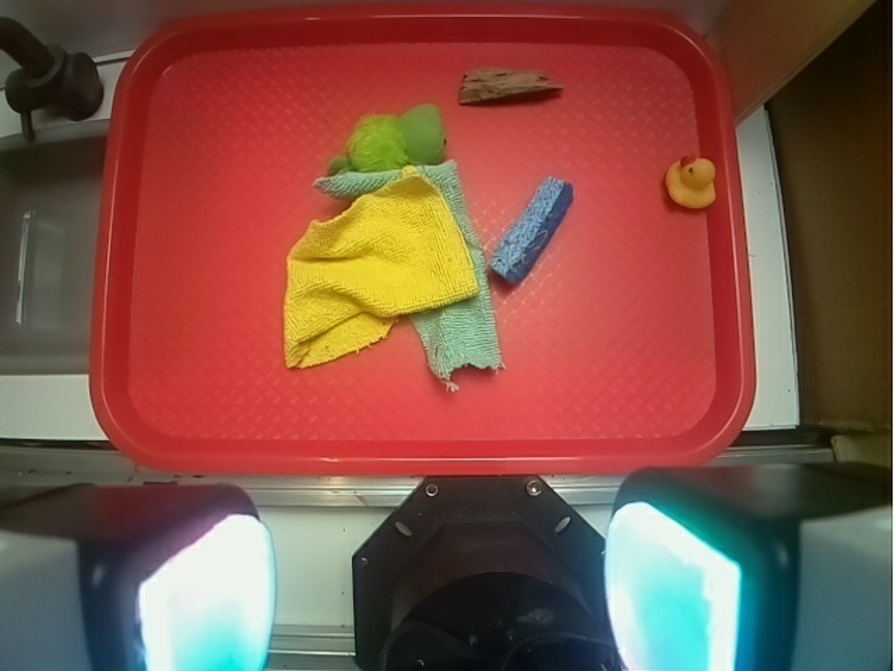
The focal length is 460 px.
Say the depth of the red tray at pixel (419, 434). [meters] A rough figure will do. 0.28 meters
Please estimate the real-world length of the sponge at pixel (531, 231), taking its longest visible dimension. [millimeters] 69 millimeters
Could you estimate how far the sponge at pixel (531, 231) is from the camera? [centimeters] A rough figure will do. 27 centimeters
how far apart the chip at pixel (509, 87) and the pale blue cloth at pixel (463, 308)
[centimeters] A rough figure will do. 15 centimeters
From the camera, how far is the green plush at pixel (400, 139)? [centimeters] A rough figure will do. 27 centimeters
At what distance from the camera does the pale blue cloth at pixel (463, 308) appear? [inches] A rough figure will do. 11 inches
